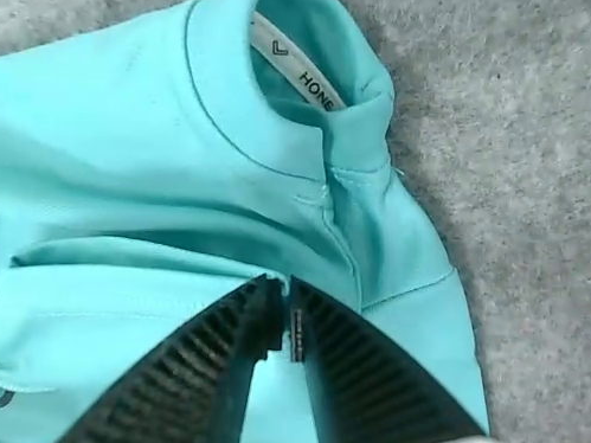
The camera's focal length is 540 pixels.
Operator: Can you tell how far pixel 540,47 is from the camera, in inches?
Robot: 6.1 in.
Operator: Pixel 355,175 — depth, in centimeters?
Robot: 16.1 cm.
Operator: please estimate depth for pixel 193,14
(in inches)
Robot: 5.0 in.
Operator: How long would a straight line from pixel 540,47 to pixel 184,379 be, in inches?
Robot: 5.3 in.
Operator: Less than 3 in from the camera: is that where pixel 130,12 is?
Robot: No.
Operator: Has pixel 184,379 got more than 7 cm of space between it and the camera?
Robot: Yes.
